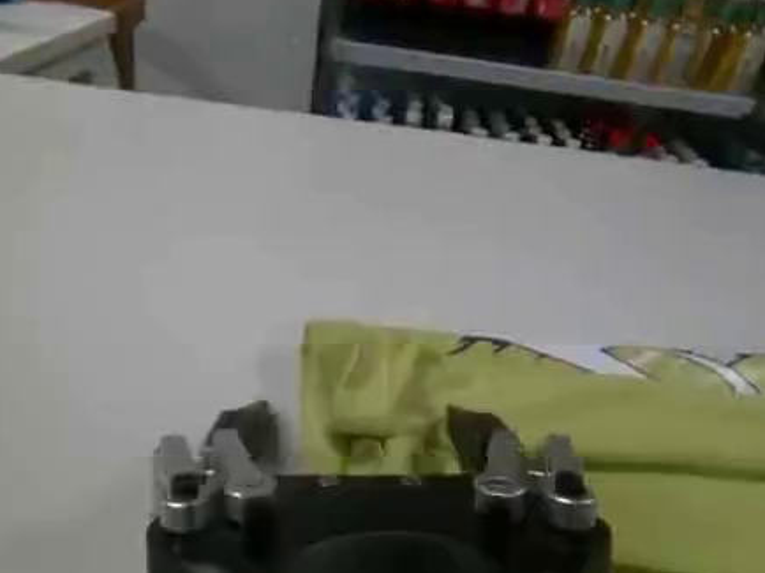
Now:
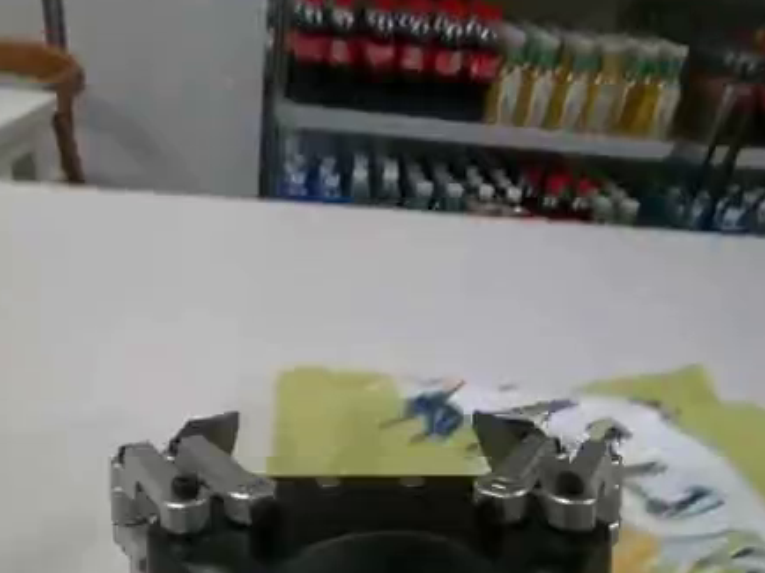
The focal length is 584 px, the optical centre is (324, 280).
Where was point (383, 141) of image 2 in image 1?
[439, 86]
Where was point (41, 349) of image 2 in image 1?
[74, 219]
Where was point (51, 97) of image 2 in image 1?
[110, 16]
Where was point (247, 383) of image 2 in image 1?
[264, 262]
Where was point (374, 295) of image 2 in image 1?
[402, 201]
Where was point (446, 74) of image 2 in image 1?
[511, 14]
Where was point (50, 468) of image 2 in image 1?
[70, 311]
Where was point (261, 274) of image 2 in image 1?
[292, 175]
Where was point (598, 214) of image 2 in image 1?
hidden
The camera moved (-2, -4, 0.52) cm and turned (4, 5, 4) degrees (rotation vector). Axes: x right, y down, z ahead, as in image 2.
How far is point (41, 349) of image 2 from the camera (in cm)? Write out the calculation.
Match in image 1: (74, 219)
Lens distortion: small
With the camera's turn undone = (74, 219) rotated by (-4, -5, -4) degrees = (10, 278)
Shift in y = 278 - 349 = -71 px
Pixels from centre = 278 - 280 = -2 px
Depth = (focal length * move down - pixels from centre * move ahead) / shift = (584 * (-4) - (-2) * 0.52) / (-71) = (-2336 - (-1.04)) / (-71) = -2334.96 / (-71) = 32.9 cm
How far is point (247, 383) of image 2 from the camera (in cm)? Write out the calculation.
Match in image 1: (264, 262)
Lens distortion: small
With the camera's turn undone = (264, 262) rotated by (-4, -5, -4) degrees = (212, 309)
Shift in y = 309 - 383 = -74 px
Pixels from centre = 309 - 280 = 29 px
Depth = (focal length * move down - pixels from centre * move ahead) / shift = (584 * (-4) - 29 * 0.52) / (-74) = (-2336 - 15.08) / (-74) = -2351.08 / (-74) = 31.8 cm
